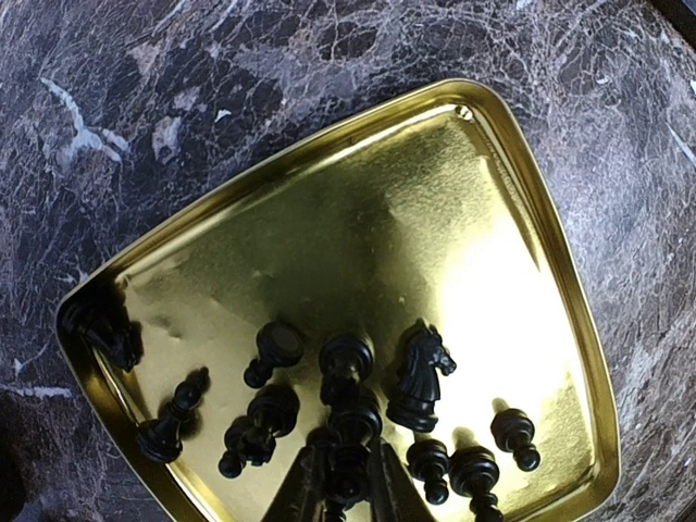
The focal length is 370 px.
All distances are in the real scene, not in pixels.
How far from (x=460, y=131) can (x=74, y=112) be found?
0.485 ft

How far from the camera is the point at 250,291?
12.0 cm

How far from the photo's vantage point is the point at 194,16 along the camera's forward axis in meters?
0.110

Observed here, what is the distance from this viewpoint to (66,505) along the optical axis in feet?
0.490

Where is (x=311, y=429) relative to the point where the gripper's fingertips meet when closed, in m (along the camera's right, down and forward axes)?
(-0.012, 0.006, 0.033)

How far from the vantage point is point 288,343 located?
0.378 ft

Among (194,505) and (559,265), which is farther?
(194,505)

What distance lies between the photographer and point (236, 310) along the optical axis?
121mm

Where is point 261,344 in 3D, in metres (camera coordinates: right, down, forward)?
(-0.024, 0.026, 0.113)

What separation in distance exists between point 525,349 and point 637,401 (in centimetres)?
6.9

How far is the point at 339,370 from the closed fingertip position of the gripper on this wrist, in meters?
0.028

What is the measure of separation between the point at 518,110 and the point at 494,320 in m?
0.070

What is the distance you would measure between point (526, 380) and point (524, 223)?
0.180 feet

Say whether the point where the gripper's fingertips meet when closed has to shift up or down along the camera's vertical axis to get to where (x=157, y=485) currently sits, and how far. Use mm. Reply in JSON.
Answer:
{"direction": "down", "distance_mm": 38}

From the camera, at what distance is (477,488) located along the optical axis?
110 millimetres

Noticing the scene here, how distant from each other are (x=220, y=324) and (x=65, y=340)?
2.52 inches

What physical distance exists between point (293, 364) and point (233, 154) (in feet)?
0.232

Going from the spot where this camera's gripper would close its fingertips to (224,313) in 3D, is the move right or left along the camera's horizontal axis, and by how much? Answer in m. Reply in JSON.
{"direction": "left", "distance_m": 0.041}

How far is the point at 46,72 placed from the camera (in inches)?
4.59

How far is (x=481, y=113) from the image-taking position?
104 mm

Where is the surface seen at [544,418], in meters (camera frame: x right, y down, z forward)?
(0.077, 0.058, 0.117)

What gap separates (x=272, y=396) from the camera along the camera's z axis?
0.121m

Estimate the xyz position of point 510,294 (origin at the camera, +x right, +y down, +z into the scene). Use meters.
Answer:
(0.056, 0.010, 0.113)

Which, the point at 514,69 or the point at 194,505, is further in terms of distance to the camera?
the point at 194,505
